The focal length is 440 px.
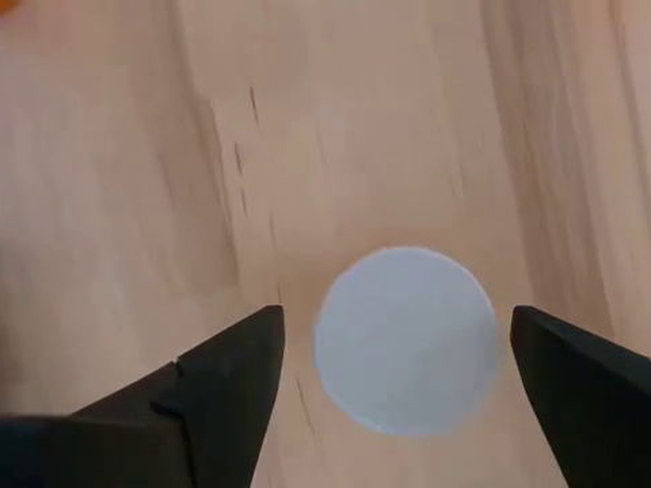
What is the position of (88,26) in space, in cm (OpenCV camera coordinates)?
(-8.9, -8.3, 17.4)

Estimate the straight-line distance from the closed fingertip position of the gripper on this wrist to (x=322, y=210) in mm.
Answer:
72

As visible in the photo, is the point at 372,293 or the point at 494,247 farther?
the point at 494,247

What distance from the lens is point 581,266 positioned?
163 millimetres

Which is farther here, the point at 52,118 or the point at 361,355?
the point at 52,118

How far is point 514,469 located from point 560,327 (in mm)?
112

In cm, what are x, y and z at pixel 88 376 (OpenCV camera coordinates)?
(-9.2, 5.2, 17.8)

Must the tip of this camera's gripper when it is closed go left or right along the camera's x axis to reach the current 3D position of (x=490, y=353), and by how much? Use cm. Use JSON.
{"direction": "right", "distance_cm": 2.0}

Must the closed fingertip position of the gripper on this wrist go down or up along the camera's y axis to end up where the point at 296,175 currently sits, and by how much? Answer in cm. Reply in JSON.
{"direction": "up", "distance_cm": 4.6}

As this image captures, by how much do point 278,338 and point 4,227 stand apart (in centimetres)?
14.0

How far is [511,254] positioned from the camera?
0.540 ft

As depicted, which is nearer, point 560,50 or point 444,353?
point 444,353

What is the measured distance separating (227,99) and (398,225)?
0.081 m

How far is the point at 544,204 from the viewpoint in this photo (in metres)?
0.163

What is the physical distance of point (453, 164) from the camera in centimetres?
16.5

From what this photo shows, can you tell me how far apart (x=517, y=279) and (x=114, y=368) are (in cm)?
16.0

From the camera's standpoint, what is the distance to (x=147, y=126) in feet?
0.569

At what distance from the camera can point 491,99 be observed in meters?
0.163

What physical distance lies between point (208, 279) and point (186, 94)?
7.1cm

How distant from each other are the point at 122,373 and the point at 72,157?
85 mm

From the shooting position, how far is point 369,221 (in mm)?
168

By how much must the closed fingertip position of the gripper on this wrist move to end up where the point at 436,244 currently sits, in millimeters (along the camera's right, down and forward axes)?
(23, -19, 59)

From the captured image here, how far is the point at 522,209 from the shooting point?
164 mm

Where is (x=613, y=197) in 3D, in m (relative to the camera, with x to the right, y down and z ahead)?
(0.112, -0.018, 0.161)

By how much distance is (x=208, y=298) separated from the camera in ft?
0.570
